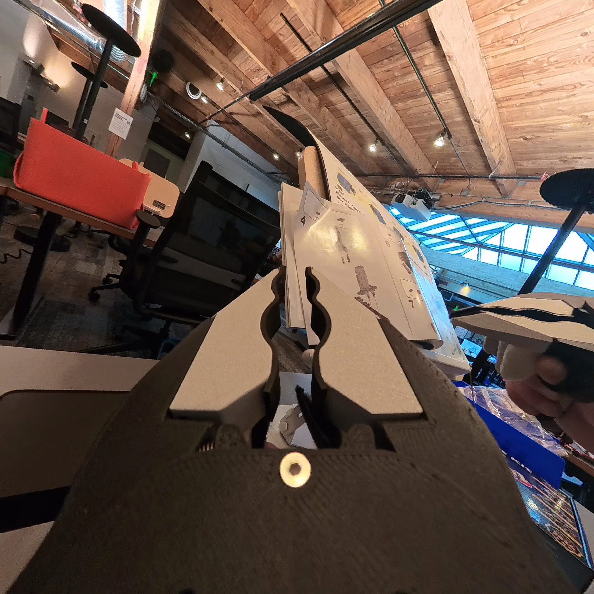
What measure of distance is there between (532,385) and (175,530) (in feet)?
1.00

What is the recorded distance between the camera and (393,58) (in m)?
2.90

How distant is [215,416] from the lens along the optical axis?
0.206 feet

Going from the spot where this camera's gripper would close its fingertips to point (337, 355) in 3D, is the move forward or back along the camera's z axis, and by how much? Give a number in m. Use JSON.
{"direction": "back", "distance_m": 0.072}

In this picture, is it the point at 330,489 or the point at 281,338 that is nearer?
the point at 330,489

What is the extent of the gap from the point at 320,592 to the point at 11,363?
1.085 ft

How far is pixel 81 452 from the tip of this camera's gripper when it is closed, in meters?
0.21

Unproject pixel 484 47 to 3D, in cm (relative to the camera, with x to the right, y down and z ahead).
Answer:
(178.3, -237.1, 237.2)

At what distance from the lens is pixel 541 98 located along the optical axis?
2562 millimetres

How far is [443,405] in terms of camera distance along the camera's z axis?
0.214 ft

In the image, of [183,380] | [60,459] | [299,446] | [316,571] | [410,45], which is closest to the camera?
[316,571]

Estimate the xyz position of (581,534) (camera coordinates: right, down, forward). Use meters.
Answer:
(0.347, 0.289, 0.303)

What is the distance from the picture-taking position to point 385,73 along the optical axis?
3.14m

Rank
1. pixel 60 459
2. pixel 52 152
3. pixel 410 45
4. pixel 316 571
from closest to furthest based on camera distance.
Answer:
1. pixel 316 571
2. pixel 60 459
3. pixel 52 152
4. pixel 410 45

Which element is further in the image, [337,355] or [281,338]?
[281,338]

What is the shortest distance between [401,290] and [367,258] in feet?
0.13

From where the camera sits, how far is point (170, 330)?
6.279 ft

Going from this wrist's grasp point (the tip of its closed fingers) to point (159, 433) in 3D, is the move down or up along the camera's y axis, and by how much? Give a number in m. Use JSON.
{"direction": "down", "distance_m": 0.048}

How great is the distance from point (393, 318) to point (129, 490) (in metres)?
0.18

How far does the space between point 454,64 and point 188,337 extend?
11.417ft

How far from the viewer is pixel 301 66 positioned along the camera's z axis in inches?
119.76

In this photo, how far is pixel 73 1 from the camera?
378.6cm

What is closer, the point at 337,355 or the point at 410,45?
the point at 337,355

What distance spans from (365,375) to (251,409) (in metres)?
0.03

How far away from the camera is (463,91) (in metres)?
2.54

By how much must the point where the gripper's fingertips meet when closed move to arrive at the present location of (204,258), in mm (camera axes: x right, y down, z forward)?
(-415, -157, 964)

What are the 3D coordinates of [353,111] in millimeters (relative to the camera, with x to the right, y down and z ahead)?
(935, -3067, 4127)
